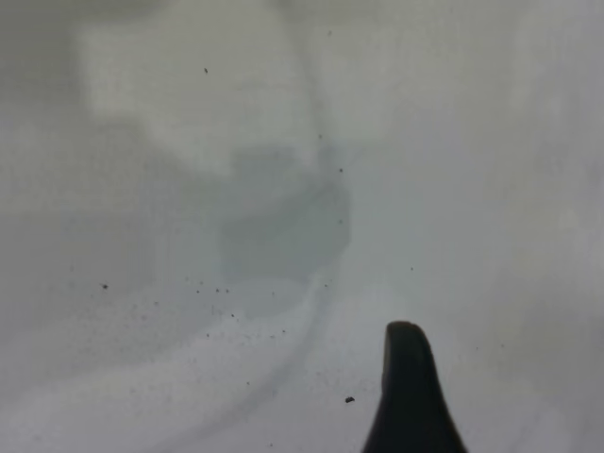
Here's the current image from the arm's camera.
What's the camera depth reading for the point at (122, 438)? From where the picture was taken, the point at (122, 438) is about 7.4 inches away.
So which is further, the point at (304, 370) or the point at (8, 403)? Comparing the point at (8, 403) and the point at (304, 370), the more distant object is the point at (304, 370).
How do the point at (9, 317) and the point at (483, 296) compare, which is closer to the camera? Checking the point at (9, 317) against the point at (483, 296), the one with less depth is the point at (9, 317).
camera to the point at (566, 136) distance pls Along the camera's viewing axis, the point at (566, 136) is 9.4 inches out.
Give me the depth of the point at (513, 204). The distance from the camera to the point at (513, 204) is 9.4 inches.
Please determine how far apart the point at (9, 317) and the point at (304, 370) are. From the point at (9, 317) to the point at (304, 370) it is 4.0 inches.
